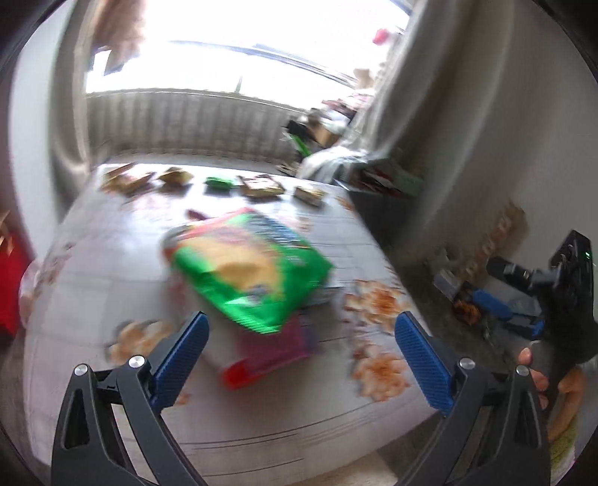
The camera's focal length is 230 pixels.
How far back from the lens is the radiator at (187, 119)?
161 cm
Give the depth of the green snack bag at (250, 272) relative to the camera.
22 cm
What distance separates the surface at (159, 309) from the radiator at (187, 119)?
201 cm
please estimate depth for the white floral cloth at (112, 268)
25 cm
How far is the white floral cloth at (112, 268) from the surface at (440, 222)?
163 cm
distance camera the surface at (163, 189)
43 cm
